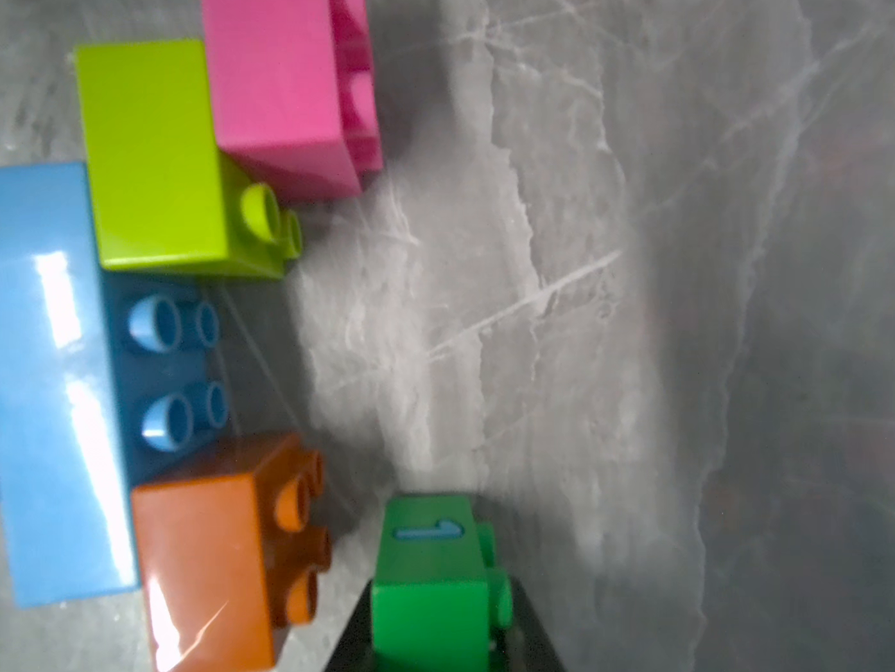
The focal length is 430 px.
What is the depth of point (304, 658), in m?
0.10
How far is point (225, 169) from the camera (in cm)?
6.7
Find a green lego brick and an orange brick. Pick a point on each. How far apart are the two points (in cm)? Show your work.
Green lego brick: pixel (442, 592), depth ≈ 6.9 cm
Orange brick: pixel (232, 551), depth ≈ 6.9 cm
Offset across the image ≈ 3.4 cm
Depth offset = 6.9 − 6.9 = 0.0 cm
Straight-line distance = √(offset across the image² + depth offset²) = √(3.4² + 0.0²) = 3.4 cm
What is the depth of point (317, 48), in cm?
6.5
